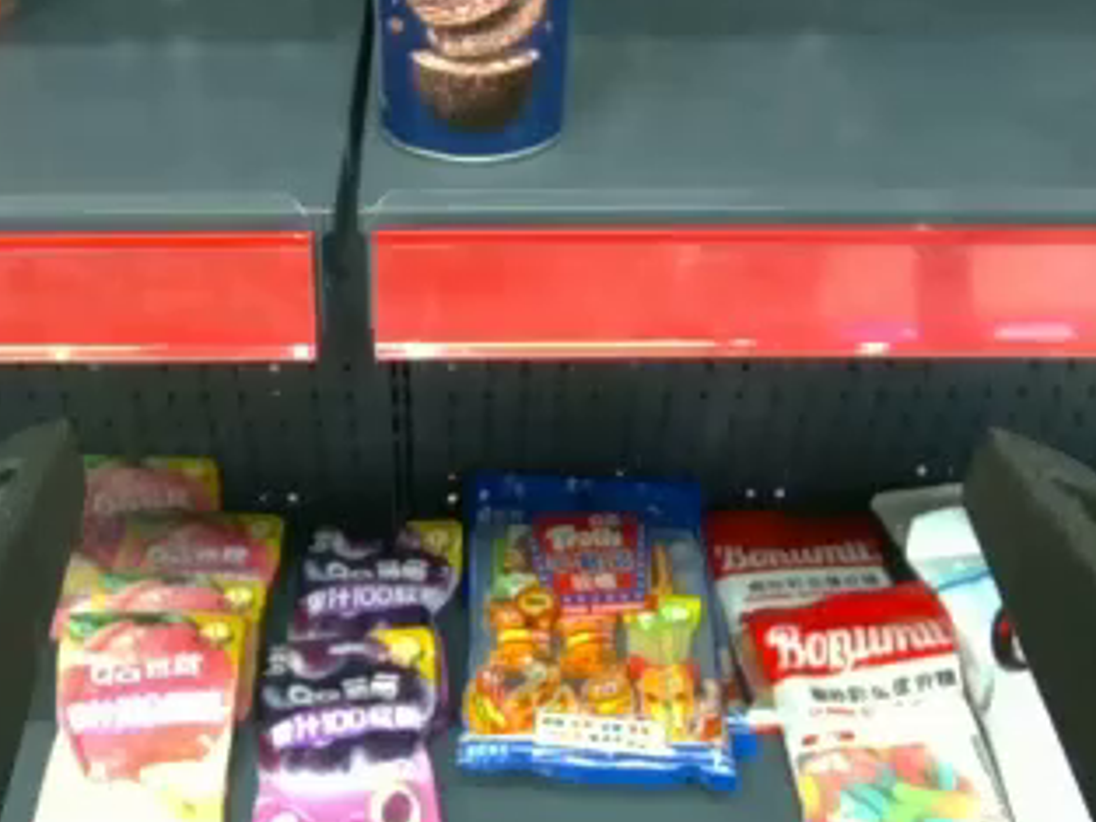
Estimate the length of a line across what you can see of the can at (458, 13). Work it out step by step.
True span ≈ 5.9 cm
Edge pixels: (379, 13), (569, 13)
Apparent span = 569 - 379 = 190 px
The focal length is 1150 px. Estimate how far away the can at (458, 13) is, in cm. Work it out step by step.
Distance from the camera = focal length * true span / apparent span = 1150 * 5.9 / 190 = 35.7 cm
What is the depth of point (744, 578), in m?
0.76
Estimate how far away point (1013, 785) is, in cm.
66.4
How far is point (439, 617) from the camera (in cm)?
74.9
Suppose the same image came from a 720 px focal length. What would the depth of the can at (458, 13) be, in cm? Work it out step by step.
Distance from the camera = focal length * true span / apparent span = 720 * 5.9 / 190 = 22.4 cm
